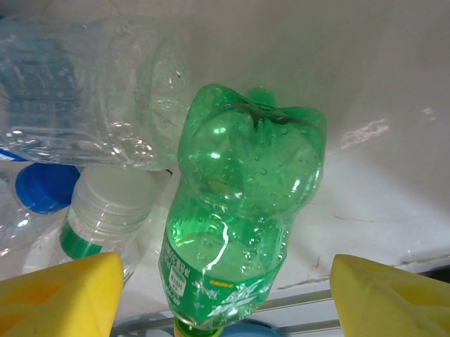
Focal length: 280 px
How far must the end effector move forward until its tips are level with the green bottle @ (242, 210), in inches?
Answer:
Approximately 0.6 inches.
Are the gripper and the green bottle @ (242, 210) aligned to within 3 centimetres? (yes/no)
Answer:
Yes
